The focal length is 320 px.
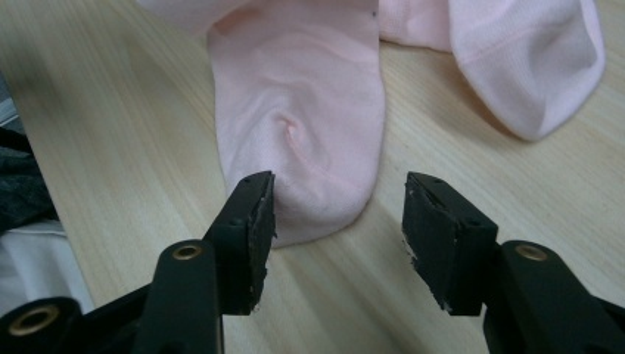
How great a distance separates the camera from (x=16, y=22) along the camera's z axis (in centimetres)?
19.9

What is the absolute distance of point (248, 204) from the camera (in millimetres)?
78

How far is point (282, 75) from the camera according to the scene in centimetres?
14.8

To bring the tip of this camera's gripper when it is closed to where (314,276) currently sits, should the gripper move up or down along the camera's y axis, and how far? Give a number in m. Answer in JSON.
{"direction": "down", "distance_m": 0.029}

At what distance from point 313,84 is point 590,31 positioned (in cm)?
11.9

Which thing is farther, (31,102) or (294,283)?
(31,102)

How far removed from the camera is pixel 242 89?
0.486 ft

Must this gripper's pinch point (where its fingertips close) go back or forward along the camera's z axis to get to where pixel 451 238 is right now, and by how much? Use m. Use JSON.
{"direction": "back", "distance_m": 0.043}

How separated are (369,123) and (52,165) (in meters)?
0.148

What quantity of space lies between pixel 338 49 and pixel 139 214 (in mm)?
116

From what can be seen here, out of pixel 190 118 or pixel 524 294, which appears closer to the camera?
pixel 524 294

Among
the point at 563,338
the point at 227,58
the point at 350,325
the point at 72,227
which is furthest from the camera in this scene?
the point at 227,58

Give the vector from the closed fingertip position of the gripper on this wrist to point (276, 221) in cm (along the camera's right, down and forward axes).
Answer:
(-2.2, 1.0, 0.4)

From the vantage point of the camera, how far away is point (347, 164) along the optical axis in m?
0.123

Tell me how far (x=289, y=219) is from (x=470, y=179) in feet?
0.228

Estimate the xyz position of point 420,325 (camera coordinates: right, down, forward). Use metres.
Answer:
(0.035, 0.048, 0.103)

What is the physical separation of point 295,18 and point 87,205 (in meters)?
0.129

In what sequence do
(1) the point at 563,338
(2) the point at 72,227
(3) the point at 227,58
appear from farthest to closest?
(3) the point at 227,58, (2) the point at 72,227, (1) the point at 563,338

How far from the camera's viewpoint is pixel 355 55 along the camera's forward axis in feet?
0.495

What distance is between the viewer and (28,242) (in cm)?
18.0

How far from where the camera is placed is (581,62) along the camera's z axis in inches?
4.91

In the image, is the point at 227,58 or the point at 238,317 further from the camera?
the point at 227,58

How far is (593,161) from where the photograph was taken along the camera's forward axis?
117 mm

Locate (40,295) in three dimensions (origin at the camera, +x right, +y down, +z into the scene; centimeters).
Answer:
(-14.0, 6.2, 16.5)

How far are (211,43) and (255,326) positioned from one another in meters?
0.134

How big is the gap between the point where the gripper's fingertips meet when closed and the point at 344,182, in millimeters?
9

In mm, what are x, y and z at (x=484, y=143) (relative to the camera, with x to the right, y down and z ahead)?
(68, -13, 126)
